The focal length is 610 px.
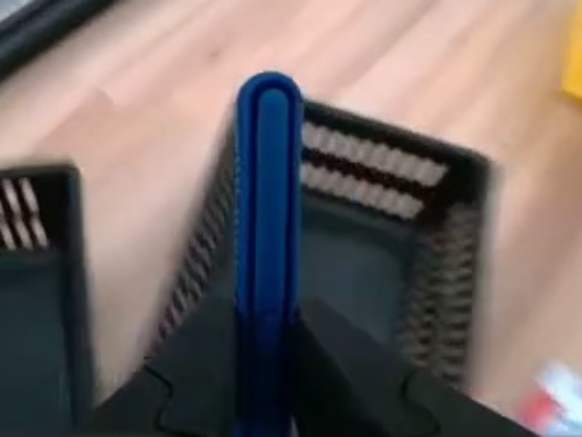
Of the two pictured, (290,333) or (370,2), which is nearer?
(290,333)

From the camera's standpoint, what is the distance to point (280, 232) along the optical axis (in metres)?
0.09

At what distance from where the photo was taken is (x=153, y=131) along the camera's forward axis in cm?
29.9

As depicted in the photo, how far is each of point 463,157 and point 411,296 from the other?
0.212 ft

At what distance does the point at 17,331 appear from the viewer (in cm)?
24.0

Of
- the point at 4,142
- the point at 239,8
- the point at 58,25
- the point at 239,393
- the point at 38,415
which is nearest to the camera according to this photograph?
the point at 239,393

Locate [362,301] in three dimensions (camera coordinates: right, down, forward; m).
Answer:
(0.031, 0.037, 0.278)

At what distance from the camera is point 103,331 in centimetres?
24.8

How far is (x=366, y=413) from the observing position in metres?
0.07

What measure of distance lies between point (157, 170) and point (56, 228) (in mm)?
62

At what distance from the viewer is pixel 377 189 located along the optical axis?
0.28 metres

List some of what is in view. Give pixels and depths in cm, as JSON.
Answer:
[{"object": "blue razor", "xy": [263, 254], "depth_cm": 9.4}]

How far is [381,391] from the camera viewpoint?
71 millimetres

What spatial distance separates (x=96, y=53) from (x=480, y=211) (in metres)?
0.21

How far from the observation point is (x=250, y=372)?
0.09 m

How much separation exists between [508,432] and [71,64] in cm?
30.0

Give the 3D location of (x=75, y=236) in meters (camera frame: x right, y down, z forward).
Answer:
(-0.079, 0.007, 0.214)

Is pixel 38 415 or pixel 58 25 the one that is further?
pixel 58 25
